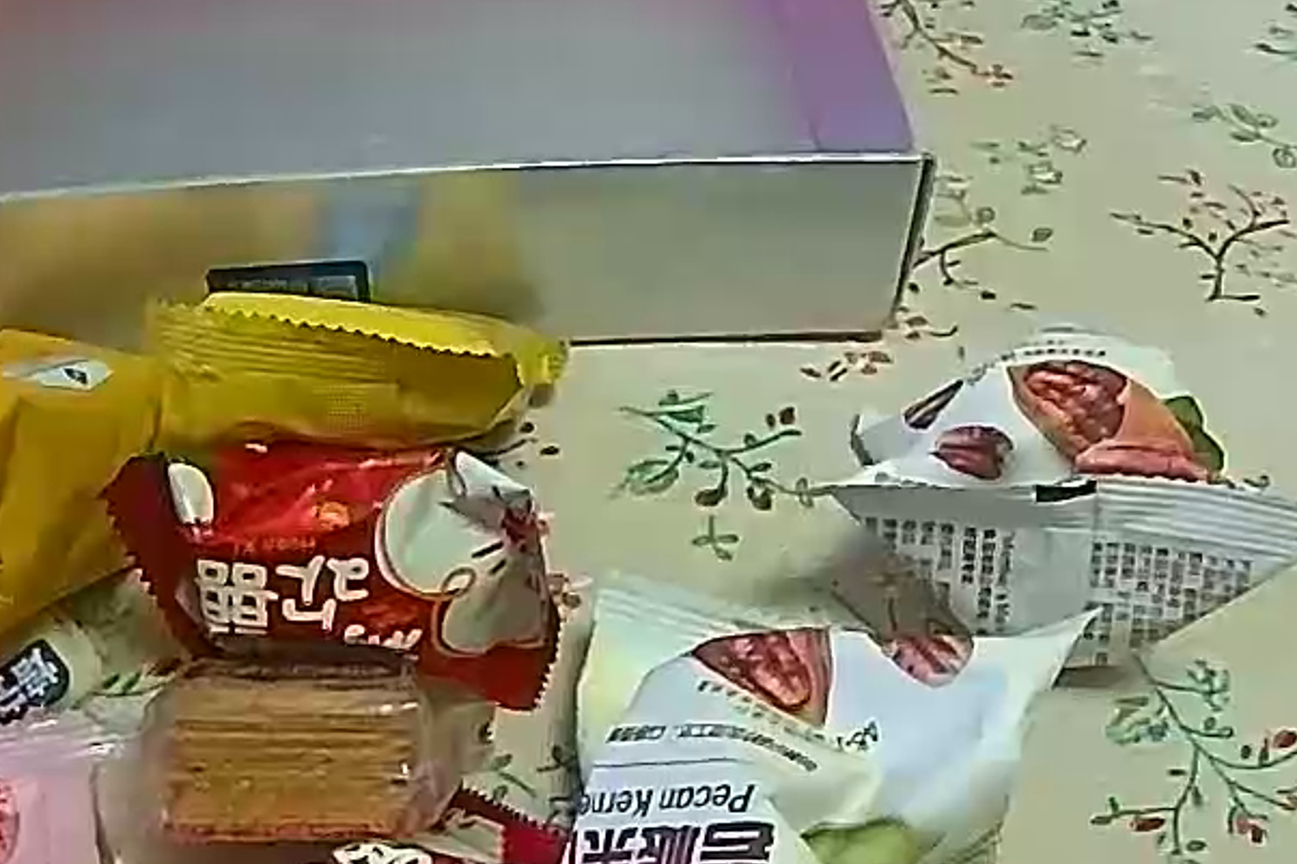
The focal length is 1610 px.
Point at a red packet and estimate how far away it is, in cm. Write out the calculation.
Position in the image: (276, 554)
Edge pixels: (108, 511), (547, 590)
Span in the image = sqrt((547 - 108)**2 + (590 - 511)**2) = 446 px
True span ~ 7.0 cm
Depth = focal length * true span / span in the image = 1610 * 7.0 / 446 = 25.3 cm
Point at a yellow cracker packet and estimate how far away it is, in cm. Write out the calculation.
Position in the image: (324, 369)
Edge pixels: (355, 302), (359, 445)
Span in the image = sqrt((359 - 355)**2 + (445 - 302)**2) = 143 px
True span ~ 2.2 cm
Depth = focal length * true span / span in the image = 1610 * 2.2 / 143 = 24.8 cm
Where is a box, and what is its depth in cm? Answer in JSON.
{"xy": [515, 48], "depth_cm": 39.1}
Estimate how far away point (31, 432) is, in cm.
22.0
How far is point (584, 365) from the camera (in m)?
0.317
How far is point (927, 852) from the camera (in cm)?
18.8
